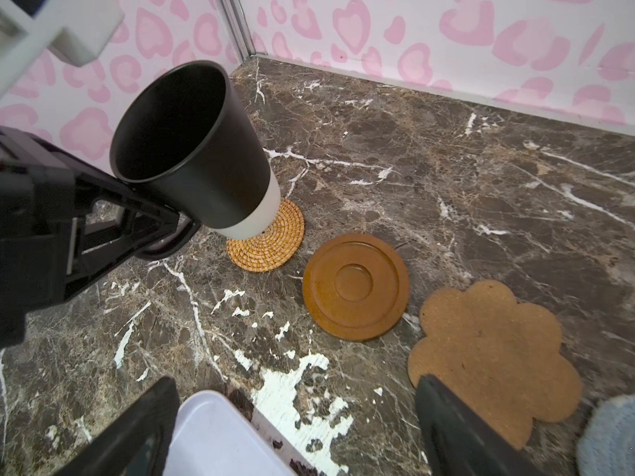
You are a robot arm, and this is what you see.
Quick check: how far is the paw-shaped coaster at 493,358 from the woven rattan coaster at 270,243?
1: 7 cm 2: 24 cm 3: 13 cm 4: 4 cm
2
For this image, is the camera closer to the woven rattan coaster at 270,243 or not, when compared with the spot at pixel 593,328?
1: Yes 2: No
2
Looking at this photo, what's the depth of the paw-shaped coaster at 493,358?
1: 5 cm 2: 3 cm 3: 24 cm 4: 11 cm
3
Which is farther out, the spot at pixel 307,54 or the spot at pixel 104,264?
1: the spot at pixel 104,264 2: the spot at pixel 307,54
2
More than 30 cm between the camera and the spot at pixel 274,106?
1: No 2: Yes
2
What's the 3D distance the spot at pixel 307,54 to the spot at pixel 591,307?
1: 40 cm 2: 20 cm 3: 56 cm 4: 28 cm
3
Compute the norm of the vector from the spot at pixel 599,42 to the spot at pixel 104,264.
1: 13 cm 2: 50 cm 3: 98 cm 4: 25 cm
2
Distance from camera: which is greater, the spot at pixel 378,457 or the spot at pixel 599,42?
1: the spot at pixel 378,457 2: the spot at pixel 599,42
2
